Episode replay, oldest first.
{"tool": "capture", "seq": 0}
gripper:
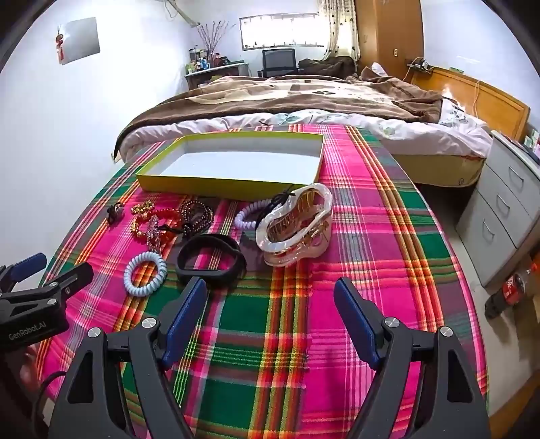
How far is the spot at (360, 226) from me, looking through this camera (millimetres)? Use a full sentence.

The spot at (360, 226) has a depth from the camera of 207mm.

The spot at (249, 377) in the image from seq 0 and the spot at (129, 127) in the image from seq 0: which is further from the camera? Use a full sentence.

Looking at the spot at (249, 377) in the image from seq 0 and the spot at (129, 127) in the image from seq 0, the one further back is the spot at (129, 127) in the image from seq 0.

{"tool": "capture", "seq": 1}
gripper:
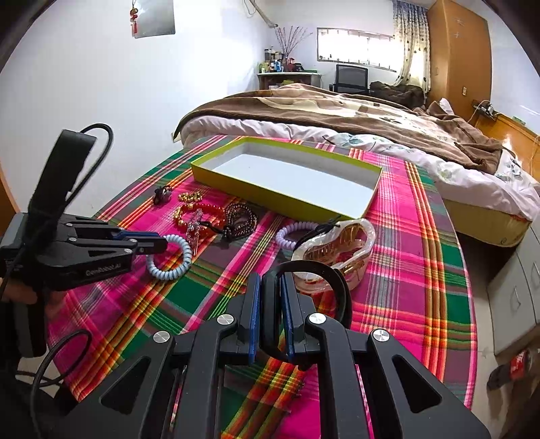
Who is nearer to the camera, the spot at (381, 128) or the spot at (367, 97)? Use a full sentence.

Of the spot at (381, 128) and the spot at (367, 97), the shallower in depth is the spot at (381, 128).

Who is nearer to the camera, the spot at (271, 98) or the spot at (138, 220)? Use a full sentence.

Of the spot at (271, 98) and the spot at (138, 220), the camera is closer to the spot at (138, 220).

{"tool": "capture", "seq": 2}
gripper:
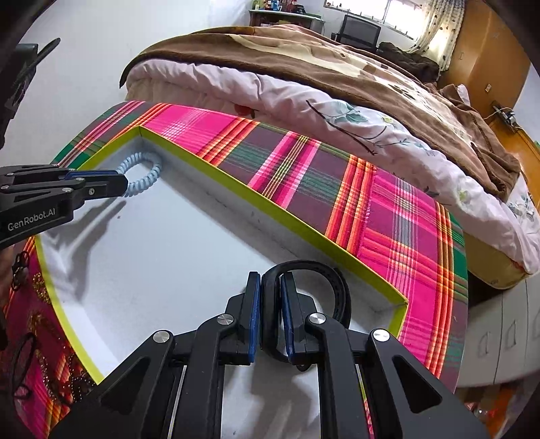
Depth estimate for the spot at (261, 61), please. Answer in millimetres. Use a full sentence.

The distance from the camera to the spot at (261, 61) comes out to 484mm.

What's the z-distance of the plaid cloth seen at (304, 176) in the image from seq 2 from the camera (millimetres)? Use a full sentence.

Looking through the camera, the plaid cloth seen at (304, 176) in the image from seq 2 is about 190mm away.

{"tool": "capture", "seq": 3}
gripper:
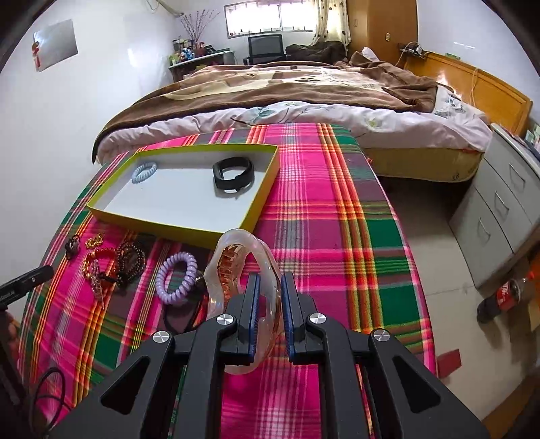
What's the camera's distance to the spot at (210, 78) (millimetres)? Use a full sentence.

The distance from the camera to the spot at (210, 78) comes out to 995mm.

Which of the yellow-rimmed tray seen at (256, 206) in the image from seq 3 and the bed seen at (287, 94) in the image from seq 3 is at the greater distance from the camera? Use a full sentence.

From the camera's viewpoint, the farther of the yellow-rimmed tray seen at (256, 206) in the image from seq 3 and the bed seen at (287, 94) in the image from seq 3 is the bed.

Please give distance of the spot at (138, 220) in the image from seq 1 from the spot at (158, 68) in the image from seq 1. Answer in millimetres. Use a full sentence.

The segment joining the spot at (138, 220) in the image from seq 1 and the spot at (158, 68) in the image from seq 1 has a length of 1553mm.

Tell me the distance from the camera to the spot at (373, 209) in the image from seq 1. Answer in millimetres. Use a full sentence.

The estimated depth of the spot at (373, 209) in the image from seq 1 from the camera is 261mm.

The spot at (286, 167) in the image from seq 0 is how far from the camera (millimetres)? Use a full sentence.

The distance from the camera to the spot at (286, 167) in the image from seq 0 is 298mm.

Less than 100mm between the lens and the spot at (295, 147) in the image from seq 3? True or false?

false

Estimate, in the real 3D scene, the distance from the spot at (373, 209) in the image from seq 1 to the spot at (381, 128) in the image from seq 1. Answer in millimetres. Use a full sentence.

The actual distance between the spot at (373, 209) in the image from seq 1 and the spot at (381, 128) in the image from seq 1 is close to 740mm.

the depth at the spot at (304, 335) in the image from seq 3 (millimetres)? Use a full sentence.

Looking through the camera, the spot at (304, 335) in the image from seq 3 is about 70mm away.

